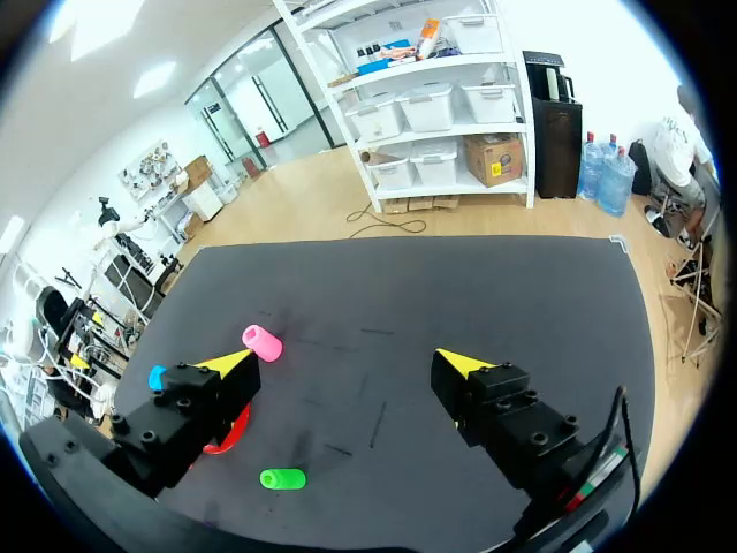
Operator: Please tell me the depth of the point at (297, 224) as seen from the camera.
Robot: 7.0 ft
Operator: What's the camera depth reading for the point at (525, 345)?
Robot: 0.7 ft
Operator: Which one is more distant from the lens: the point at (225, 149) or the point at (250, 212)?
Robot: the point at (225, 149)
Operator: What distance separates the point at (250, 212) from the point at (250, 134)?
Robot: 6.2 ft
Operator: Compared with the point at (382, 476), is the point at (210, 237) closer to the camera? Answer yes or no.
Robot: no
Operator: Say the depth of the point at (250, 134).
Robot: 11.8 ft
Operator: Can you measure the point at (210, 237) to the point at (297, 224)?
Robot: 5.8 ft
